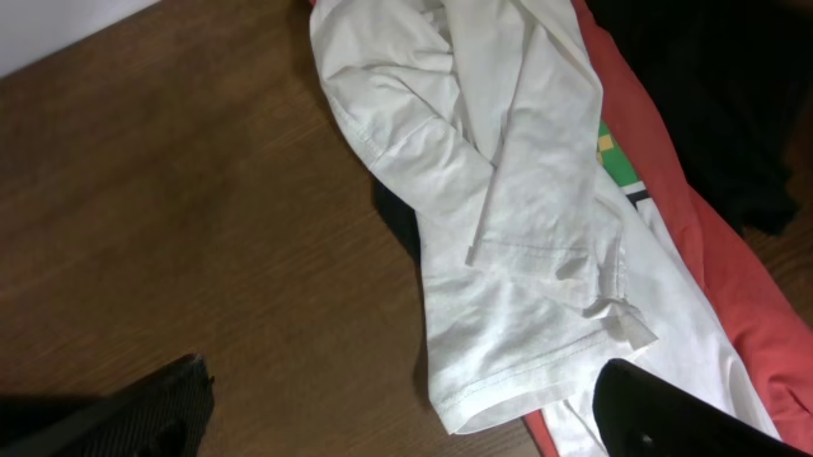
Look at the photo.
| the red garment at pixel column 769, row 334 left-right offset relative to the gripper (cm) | 23.6 right |
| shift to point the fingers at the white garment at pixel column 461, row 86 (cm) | 3.7 right, then 4.3 up |
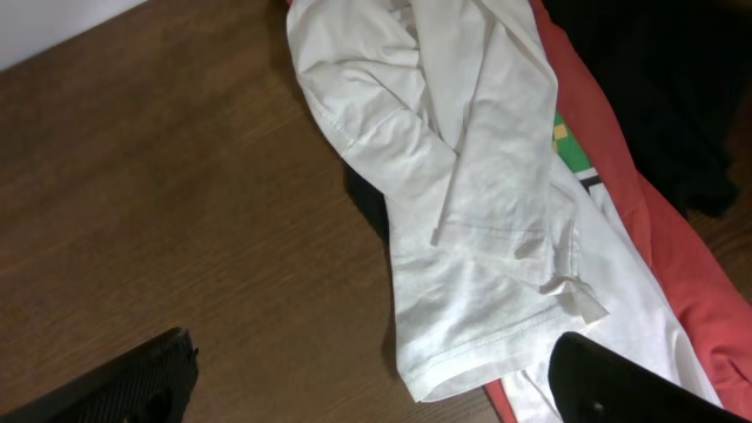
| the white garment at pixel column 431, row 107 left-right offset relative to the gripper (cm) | 4.1 right |
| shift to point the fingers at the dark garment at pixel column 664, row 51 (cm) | 23.2 right, then 6.2 up |
